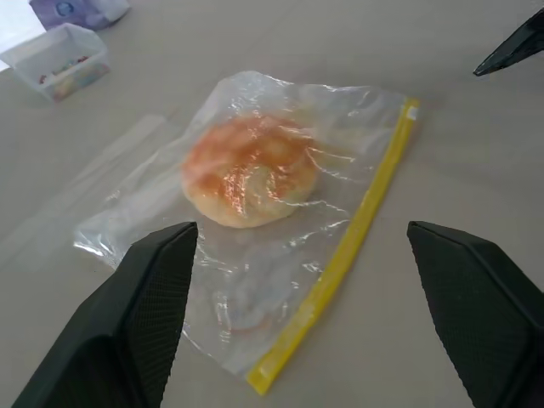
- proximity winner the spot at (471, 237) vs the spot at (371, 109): The spot at (471, 237).
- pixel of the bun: (248, 169)
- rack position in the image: No rack in this image.
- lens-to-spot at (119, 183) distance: 26 centimetres.
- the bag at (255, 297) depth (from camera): 18 centimetres.
